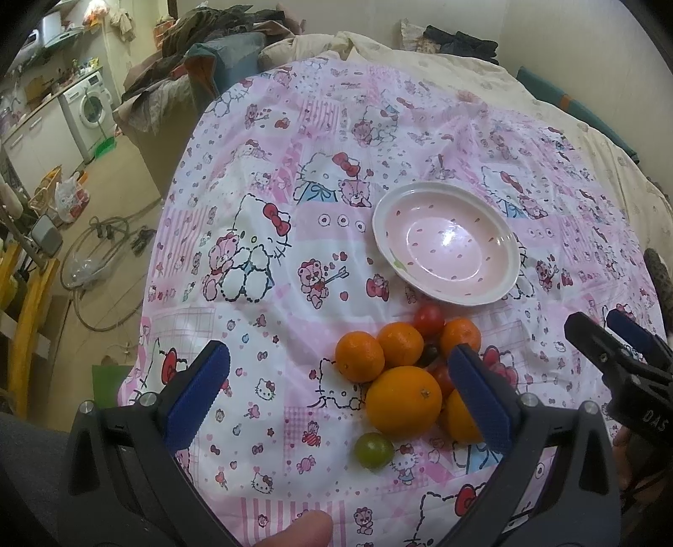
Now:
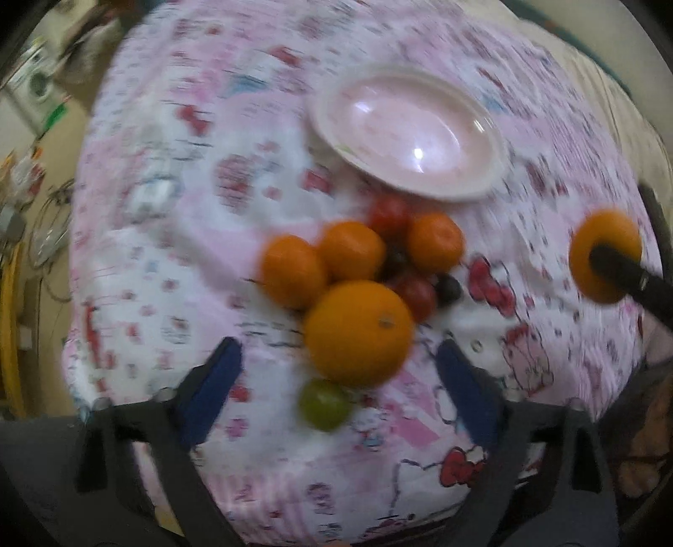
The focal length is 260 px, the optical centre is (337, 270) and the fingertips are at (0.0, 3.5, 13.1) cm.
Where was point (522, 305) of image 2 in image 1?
[523, 382]
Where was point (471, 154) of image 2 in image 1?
[491, 265]
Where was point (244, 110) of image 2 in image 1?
[318, 218]
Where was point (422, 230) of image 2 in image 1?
[451, 331]
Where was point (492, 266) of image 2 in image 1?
[501, 354]
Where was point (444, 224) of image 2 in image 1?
[467, 326]
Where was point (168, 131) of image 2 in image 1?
[255, 226]
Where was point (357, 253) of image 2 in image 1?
[406, 347]
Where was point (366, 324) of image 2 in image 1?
[411, 394]
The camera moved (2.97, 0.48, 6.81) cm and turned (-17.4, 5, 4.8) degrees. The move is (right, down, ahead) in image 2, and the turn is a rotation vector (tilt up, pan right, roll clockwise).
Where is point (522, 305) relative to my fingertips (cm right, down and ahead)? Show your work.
In image 1: (523, 382)
Lens distortion: too large to triangulate
Depth ≈ 17.3 cm
Right of the camera ≈ 15.2 cm
Down from the camera ≈ 2.9 cm
Offset = (right, down, depth) − fingertips = (15.2, 2.9, 17.3) − (0.0, 3.5, 13.1) = (15.2, -0.6, 4.2) cm
Would the fingertips close on that exact spot? no
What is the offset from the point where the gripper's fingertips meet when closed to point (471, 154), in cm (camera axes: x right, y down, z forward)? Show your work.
In image 1: (491, 265)
Lens distortion: too large to triangulate
Depth ≈ 22.4 cm
Right of the camera ≈ 13.8 cm
Down from the camera ≈ -12.0 cm
Offset = (right, down, depth) − fingertips = (13.8, -12.0, 22.4) − (0.0, 3.5, 13.1) = (13.8, -15.5, 9.3) cm
Would the fingertips close on that exact spot? no
